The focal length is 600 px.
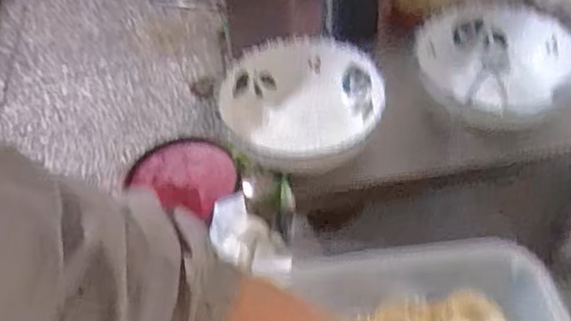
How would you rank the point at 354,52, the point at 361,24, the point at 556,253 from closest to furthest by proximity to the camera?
the point at 354,52 → the point at 556,253 → the point at 361,24

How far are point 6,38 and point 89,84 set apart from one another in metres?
0.37

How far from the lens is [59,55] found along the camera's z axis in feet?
6.14

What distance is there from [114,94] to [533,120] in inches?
56.65

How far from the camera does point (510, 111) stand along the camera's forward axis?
587 millimetres

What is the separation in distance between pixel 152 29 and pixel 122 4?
159mm

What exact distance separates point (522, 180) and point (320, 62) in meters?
0.26

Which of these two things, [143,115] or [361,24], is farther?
[143,115]

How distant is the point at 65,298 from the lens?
0.751 ft

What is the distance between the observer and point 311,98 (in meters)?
0.65

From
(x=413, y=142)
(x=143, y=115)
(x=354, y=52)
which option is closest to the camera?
(x=354, y=52)

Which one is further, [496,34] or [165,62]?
[165,62]

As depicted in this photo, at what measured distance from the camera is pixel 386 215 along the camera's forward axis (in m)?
0.72

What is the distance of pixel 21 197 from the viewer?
8.80 inches

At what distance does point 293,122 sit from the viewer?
0.64 meters

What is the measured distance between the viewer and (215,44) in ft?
5.99

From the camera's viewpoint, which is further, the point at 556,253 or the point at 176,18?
the point at 176,18

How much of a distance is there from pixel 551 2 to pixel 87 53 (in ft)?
4.61

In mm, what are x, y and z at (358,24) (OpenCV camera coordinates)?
(118, -220, 951)

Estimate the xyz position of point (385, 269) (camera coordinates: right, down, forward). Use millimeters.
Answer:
(74, 80, 443)

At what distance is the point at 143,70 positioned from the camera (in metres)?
1.78

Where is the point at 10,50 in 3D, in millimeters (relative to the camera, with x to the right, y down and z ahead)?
(-900, -360, 1947)

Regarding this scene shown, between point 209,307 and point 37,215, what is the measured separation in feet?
0.28
